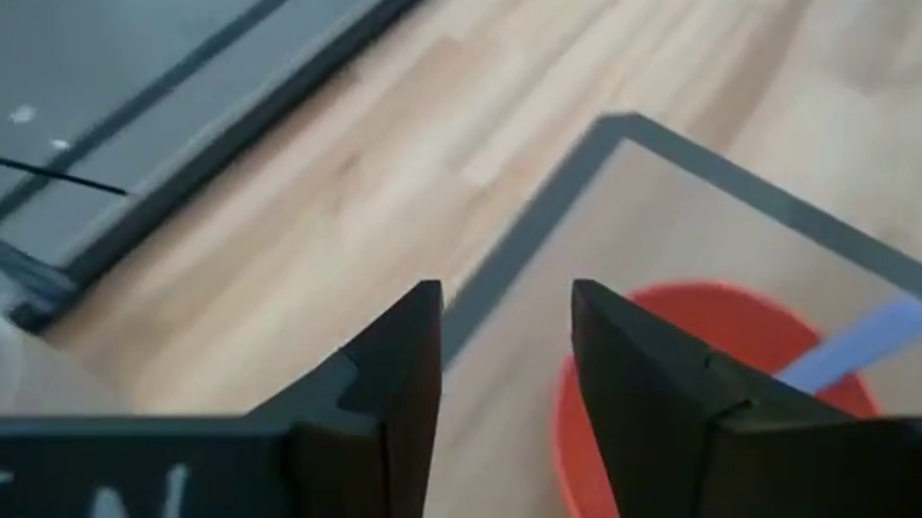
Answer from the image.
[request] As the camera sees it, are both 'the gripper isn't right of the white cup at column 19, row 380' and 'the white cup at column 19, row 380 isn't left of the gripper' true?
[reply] no
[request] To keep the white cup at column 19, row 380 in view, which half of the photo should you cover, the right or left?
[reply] right
